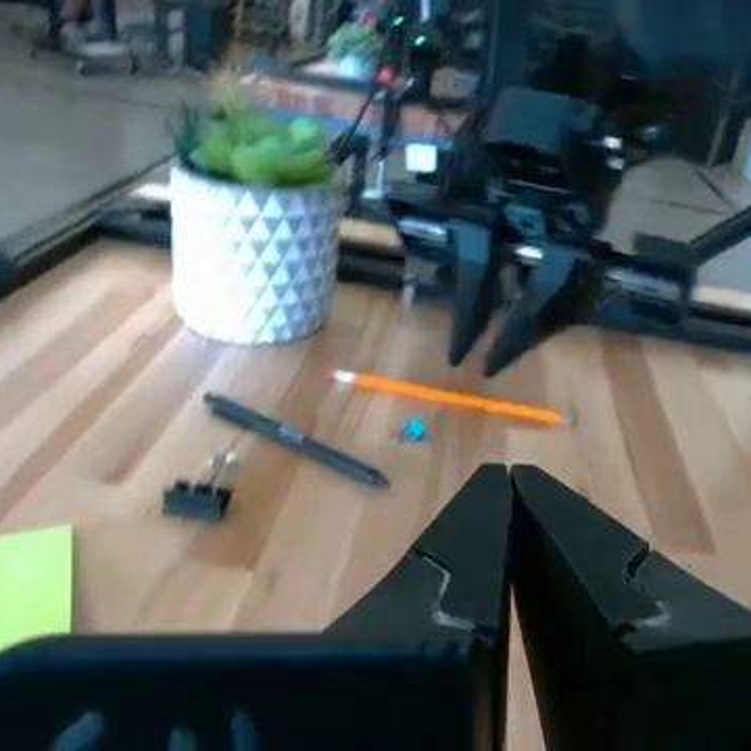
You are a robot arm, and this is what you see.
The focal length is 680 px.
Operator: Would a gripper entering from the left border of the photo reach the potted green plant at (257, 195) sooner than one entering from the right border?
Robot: Yes.
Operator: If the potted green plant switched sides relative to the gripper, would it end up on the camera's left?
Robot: No.
